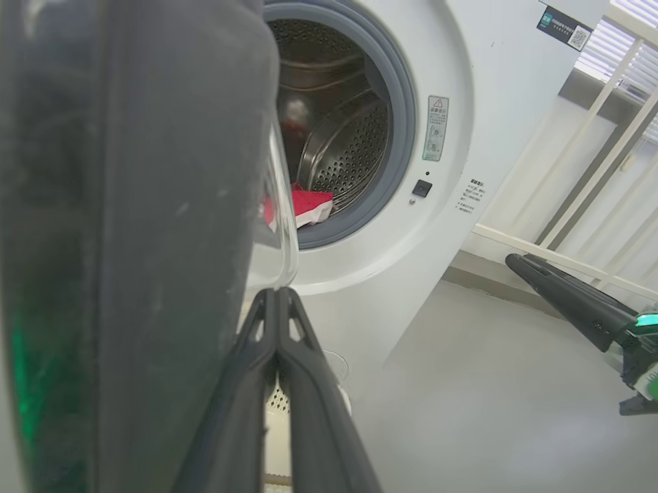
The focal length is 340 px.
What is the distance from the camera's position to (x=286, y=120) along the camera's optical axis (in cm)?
76.7

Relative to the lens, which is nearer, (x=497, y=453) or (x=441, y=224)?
(x=441, y=224)

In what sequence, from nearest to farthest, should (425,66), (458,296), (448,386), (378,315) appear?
(425,66), (378,315), (448,386), (458,296)

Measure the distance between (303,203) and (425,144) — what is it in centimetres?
21.5

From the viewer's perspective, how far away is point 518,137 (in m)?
0.469

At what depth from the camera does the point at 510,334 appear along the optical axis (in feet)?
4.104

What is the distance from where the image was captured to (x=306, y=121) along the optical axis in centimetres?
78.4

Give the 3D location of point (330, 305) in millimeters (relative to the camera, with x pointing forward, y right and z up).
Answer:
(583, 2, -102)

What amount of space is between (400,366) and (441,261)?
1.469 feet

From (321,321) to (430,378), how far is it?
0.455 meters

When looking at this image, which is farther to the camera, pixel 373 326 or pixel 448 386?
pixel 448 386

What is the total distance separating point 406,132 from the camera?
0.469 metres

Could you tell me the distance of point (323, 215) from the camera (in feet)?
1.914

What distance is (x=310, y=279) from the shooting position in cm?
57.5

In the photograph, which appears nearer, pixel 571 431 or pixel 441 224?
pixel 441 224

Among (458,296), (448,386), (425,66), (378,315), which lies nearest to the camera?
(425,66)

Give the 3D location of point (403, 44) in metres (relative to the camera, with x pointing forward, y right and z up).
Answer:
(0.418, 0.092, 0.251)

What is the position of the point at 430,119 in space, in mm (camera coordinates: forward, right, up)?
(465, 135, 172)

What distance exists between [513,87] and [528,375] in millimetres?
935

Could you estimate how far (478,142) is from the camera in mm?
468

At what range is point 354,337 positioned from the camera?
62.2 centimetres

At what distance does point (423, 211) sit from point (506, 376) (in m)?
0.750

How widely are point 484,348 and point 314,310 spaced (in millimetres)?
766
